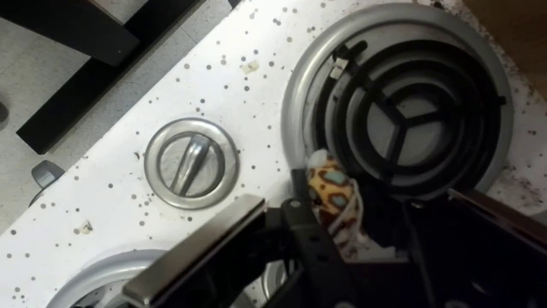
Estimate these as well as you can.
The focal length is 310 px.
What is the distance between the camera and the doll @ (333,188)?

Approx. 14.0 cm.

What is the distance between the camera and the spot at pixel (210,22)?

Approx. 74.0 cm.

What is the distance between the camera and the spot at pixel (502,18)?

Approx. 16.5 cm.

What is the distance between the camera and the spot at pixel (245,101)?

Approx. 18.4 cm.

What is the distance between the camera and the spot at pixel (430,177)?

Approx. 17.5 cm.

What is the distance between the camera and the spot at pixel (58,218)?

Approx. 18.4 cm.

